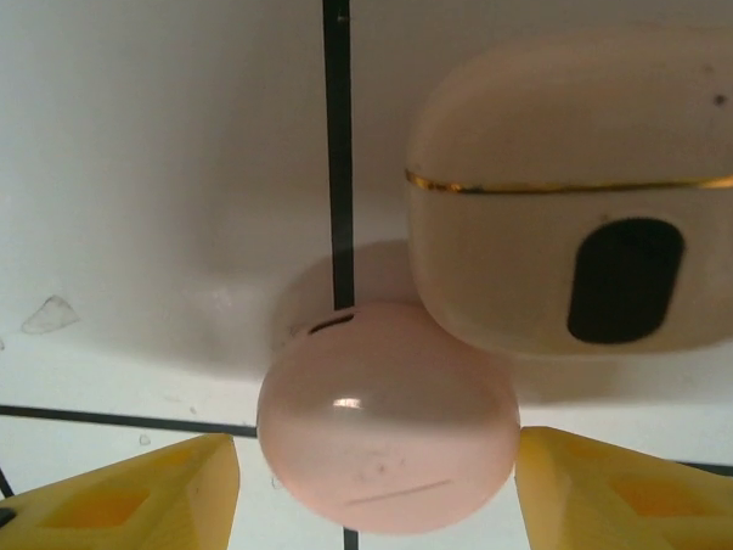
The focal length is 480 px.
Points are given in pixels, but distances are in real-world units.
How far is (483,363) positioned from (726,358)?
0.050 m

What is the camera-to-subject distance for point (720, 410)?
3.79 inches

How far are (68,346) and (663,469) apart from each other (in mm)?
118

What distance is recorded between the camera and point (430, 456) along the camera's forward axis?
7.4cm

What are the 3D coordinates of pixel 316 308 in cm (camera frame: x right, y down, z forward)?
(-1.0, 0.7, 9.5)

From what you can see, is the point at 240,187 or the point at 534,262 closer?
the point at 534,262

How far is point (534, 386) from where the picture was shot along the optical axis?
98mm

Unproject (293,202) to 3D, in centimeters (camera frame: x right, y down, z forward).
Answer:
(-1.3, -1.3, 8.5)

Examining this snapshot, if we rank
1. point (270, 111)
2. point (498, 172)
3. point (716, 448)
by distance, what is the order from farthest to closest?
point (716, 448) → point (270, 111) → point (498, 172)

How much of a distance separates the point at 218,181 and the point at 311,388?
0.039m

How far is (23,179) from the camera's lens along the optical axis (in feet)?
0.289

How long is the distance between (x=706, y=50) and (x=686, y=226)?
19 mm

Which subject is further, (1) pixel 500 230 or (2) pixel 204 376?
(2) pixel 204 376

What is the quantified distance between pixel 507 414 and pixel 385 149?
4.8cm

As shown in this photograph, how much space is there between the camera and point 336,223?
8.6 cm

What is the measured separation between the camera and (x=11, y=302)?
103 millimetres

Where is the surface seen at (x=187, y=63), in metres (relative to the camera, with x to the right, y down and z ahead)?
(-0.028, -0.033, 0.075)

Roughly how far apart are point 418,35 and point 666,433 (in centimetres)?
9.4

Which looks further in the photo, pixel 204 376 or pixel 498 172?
pixel 204 376

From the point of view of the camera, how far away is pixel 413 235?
7.0cm

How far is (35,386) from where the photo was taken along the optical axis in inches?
4.50

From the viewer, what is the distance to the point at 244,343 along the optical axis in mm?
101

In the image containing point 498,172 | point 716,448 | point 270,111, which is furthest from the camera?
point 716,448
